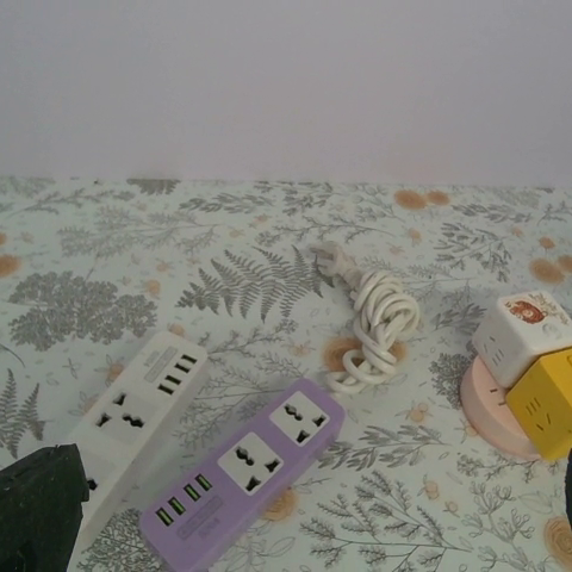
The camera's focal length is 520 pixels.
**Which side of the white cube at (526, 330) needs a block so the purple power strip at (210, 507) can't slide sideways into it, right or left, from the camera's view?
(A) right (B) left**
B

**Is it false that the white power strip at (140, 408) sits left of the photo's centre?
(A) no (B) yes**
A

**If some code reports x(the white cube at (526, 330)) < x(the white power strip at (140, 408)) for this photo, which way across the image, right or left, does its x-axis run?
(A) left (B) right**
A

